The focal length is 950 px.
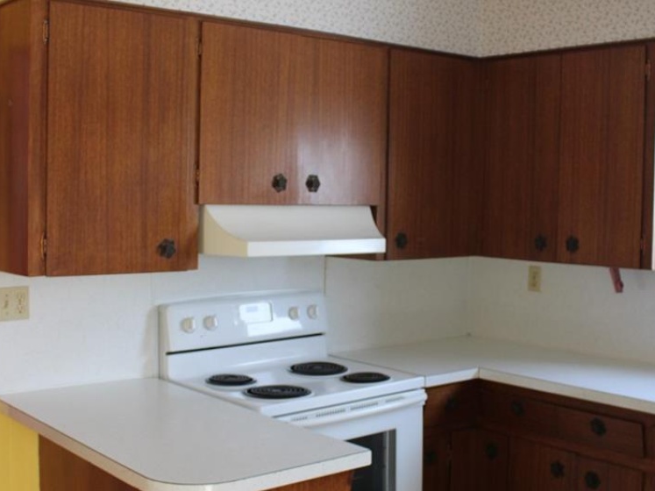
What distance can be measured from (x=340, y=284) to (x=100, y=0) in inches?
59.8

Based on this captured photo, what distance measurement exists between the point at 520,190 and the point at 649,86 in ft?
2.12

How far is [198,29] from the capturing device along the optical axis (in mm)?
2975

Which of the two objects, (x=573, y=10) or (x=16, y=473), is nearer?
(x=16, y=473)

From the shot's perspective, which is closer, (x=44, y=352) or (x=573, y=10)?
(x=44, y=352)

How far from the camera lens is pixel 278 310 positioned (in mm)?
3540

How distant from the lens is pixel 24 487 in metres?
3.00

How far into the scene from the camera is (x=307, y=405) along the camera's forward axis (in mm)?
2995

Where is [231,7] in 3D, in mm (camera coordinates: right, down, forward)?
(-329, -820, 3265)

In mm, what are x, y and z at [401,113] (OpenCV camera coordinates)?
(274, -490, 3510)

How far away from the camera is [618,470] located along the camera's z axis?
310 cm

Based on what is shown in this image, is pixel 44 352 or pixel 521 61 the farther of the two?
pixel 521 61

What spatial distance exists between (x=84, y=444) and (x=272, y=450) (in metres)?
0.49

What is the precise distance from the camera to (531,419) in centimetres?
338

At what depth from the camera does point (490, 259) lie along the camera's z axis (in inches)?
166

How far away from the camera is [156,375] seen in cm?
327

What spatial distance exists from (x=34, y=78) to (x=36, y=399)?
0.98 m

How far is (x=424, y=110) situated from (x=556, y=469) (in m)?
1.40

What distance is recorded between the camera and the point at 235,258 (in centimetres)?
345

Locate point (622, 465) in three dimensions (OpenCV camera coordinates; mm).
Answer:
(968, 720, 3086)

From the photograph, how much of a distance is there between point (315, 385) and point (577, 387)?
89 cm
